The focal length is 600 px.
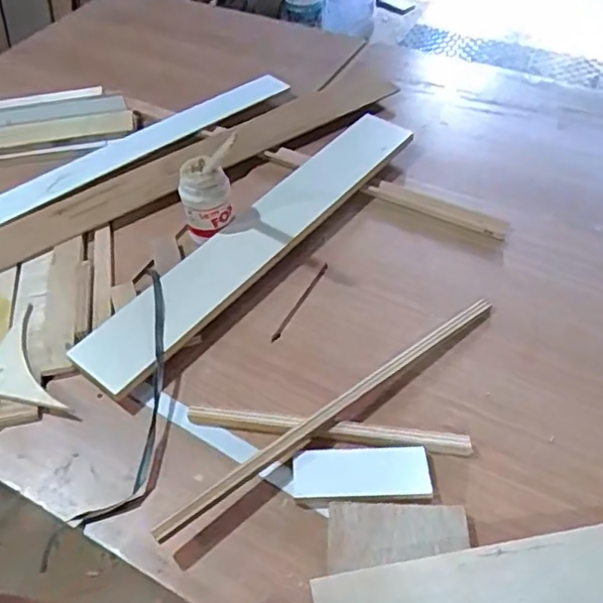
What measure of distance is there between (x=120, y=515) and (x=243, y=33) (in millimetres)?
1141

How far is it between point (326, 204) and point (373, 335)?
0.849 feet

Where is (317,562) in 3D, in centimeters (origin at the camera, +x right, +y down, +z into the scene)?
(1.8, 28.6, 65.8)

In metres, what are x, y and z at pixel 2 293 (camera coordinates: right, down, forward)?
(-0.459, -0.013, 0.922)

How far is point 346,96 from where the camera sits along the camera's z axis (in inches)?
47.06

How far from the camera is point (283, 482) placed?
73.1cm

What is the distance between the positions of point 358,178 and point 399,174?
7.8 cm

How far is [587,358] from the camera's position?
81.8 cm

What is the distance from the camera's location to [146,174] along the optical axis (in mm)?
1087

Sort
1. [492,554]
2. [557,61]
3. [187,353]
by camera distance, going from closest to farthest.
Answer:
[492,554], [187,353], [557,61]

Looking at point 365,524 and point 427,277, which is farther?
point 427,277

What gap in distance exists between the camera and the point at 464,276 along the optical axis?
0.930 meters

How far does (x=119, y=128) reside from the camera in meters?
1.160

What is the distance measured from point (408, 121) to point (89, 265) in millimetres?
667

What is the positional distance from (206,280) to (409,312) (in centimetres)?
30.4

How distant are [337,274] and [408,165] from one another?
28.5cm

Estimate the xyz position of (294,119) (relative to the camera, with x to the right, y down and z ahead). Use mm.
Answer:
(-14, -346, 1143)

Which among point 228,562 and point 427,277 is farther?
point 427,277

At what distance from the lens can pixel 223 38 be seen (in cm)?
142.1

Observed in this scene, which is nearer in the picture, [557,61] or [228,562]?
[228,562]

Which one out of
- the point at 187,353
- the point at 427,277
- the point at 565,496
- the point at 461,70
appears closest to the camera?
the point at 565,496

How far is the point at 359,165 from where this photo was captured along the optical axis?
1056 millimetres

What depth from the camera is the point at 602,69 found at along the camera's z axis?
2.524 m
